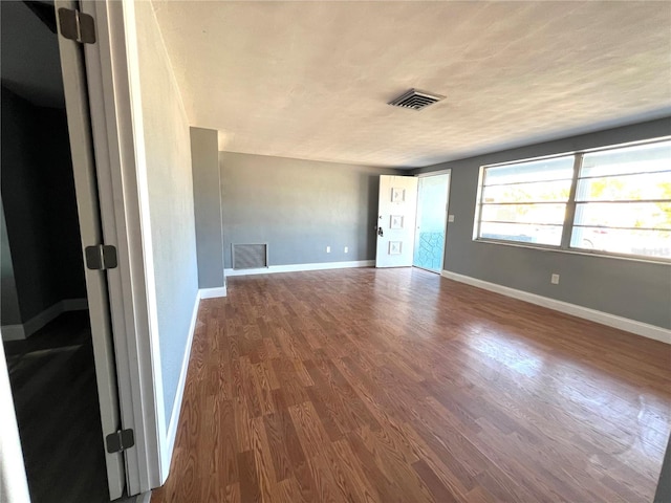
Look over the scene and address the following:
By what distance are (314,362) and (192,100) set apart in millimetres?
2640

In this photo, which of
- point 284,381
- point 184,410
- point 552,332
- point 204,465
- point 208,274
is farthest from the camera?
point 208,274

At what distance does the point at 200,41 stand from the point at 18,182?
7.61 feet

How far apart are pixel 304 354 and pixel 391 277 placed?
323 centimetres

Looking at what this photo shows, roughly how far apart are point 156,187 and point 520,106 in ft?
9.99

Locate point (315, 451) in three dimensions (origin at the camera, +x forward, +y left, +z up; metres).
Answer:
(1.40, 0.11, -1.04)

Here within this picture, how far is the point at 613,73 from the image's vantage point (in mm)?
1904

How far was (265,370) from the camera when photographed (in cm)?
210

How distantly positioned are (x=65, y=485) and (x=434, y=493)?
5.35 ft

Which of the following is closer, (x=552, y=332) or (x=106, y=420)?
(x=106, y=420)

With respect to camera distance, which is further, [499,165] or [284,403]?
[499,165]

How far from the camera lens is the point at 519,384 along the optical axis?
6.60ft

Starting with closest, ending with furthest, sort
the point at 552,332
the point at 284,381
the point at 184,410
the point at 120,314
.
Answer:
the point at 120,314
the point at 184,410
the point at 284,381
the point at 552,332

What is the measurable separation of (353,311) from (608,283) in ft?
9.83

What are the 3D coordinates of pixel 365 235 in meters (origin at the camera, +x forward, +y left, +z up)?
(6.15, -0.68, 0.37)

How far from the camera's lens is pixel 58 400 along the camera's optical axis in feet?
5.47

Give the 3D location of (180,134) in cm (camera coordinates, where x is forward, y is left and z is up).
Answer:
(254, 146, 110)

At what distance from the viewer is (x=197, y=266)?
144 inches

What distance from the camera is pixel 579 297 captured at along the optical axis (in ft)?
11.2

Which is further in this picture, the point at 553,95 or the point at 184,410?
the point at 553,95

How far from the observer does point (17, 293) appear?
2395 millimetres

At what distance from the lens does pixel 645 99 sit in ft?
7.55

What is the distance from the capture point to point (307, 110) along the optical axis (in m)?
2.73
